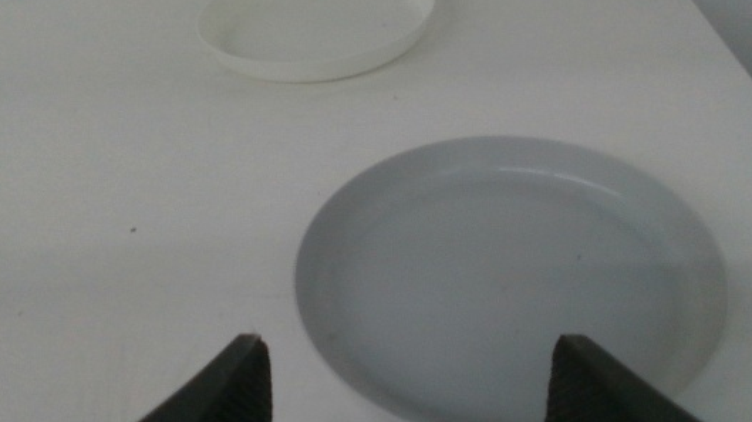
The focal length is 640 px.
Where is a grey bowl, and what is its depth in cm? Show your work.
Position in the image: (512, 284)
Opposite edges: (296, 289), (725, 289)
Size in the image = 725 − 296 = 429 px
Physical size ≈ 18.1 cm
Distance from the camera = focal length × physical size ÷ size in the image = 640 × 18.1 ÷ 429 = 27.0 cm
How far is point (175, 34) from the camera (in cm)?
53.7
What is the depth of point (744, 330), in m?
0.259
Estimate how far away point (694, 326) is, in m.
0.259
